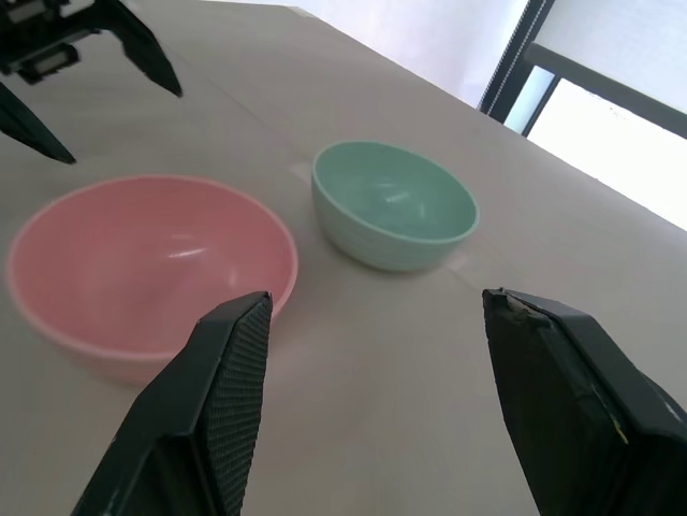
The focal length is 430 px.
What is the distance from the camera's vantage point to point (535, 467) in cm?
7.2

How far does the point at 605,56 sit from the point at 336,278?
0.85 metres

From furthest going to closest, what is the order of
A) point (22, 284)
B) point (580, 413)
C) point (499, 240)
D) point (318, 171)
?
1. point (499, 240)
2. point (318, 171)
3. point (22, 284)
4. point (580, 413)

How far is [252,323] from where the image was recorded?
8.5 centimetres

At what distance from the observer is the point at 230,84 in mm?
499

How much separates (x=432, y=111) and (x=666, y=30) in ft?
1.65

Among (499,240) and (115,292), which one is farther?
(499,240)

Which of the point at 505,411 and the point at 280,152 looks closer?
the point at 505,411

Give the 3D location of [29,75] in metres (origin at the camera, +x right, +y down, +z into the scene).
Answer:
(-0.193, -0.114, 0.262)

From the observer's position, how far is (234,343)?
73 millimetres

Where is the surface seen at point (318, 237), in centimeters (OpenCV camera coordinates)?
(-1.5, -1.6, 33.4)

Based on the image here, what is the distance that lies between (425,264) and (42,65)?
0.28 meters

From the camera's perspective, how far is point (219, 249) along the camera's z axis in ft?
0.93

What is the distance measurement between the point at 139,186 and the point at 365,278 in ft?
0.54

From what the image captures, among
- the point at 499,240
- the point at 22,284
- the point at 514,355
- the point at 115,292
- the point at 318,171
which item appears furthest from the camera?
the point at 499,240

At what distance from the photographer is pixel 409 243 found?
28.3 centimetres

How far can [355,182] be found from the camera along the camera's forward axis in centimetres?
35.9

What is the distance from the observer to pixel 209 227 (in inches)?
10.92

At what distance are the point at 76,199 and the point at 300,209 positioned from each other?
6.73 inches

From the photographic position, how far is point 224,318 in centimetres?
7.9

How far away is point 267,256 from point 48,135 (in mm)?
149

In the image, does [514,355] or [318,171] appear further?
[318,171]

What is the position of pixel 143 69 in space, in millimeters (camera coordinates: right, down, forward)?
(-140, -135, 302)
